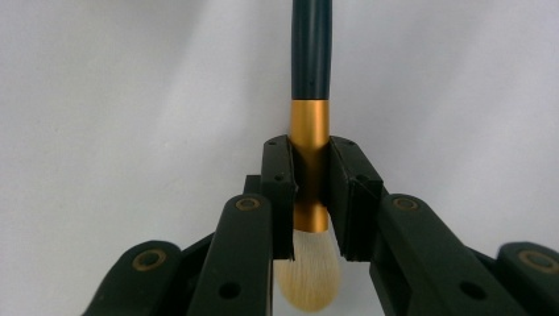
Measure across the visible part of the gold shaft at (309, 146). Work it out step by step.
Real size ≈ 4.1 cm
Opposite edges: (309, 100), (309, 231)
Apparent size = 231 - 100 = 131 px
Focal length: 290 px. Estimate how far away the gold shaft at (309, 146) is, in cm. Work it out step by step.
Distance from the camera = focal length · real size / apparent size = 290 · 4.1 / 131 = 9.1 cm
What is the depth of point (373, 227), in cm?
7.6
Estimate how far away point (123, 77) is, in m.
0.111
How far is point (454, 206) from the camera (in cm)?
13.2
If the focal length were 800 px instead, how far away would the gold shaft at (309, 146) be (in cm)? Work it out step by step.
Distance from the camera = focal length · real size / apparent size = 800 · 4.1 / 131 = 25.0 cm
